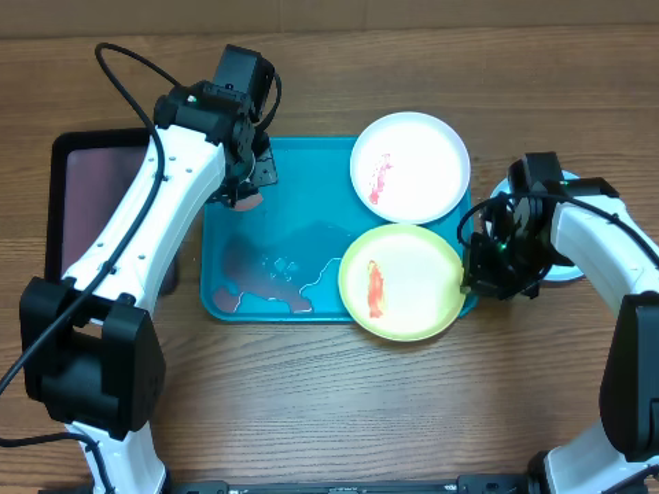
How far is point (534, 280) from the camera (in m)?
0.813
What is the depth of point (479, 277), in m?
0.787
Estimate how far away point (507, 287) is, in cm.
79.4
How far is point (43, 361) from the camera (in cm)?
47.0
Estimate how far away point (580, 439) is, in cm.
61.1
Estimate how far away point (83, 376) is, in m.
0.482
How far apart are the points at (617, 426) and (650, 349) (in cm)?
7.6
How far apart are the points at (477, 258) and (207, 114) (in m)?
0.409
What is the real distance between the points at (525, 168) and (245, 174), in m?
0.336
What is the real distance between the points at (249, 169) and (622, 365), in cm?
41.6
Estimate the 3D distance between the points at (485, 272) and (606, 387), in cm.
29.8
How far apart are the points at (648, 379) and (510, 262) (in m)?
0.316
